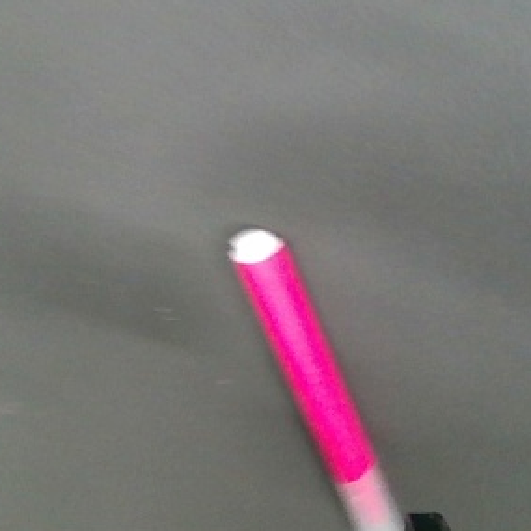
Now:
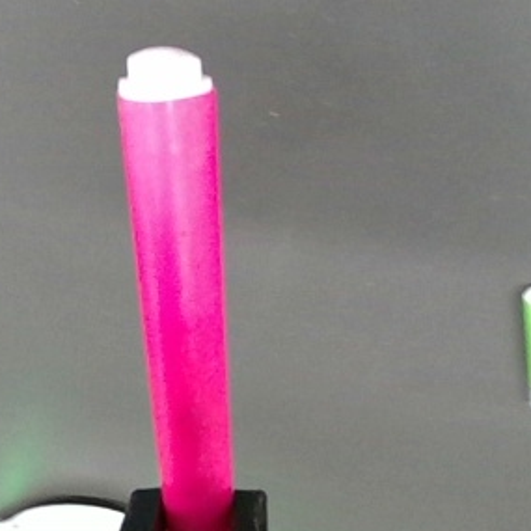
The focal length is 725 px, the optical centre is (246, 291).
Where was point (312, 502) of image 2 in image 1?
out of view
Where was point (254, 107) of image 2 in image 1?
out of view
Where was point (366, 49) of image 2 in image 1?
out of view
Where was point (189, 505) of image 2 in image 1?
moved
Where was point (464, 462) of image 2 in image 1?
out of view
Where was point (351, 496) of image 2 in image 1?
out of view
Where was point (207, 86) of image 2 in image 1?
moved
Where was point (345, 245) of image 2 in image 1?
out of view
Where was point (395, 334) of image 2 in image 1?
out of view
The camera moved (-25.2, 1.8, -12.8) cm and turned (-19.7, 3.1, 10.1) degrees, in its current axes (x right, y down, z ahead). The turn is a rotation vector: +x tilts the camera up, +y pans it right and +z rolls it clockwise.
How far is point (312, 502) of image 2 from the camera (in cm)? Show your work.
Match in image 1: out of view, so can't triangulate
Estimated depth ≈ 65.1 cm
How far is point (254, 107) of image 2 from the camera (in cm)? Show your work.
Match in image 1: out of view, so can't triangulate
Estimated depth ≈ 36.6 cm
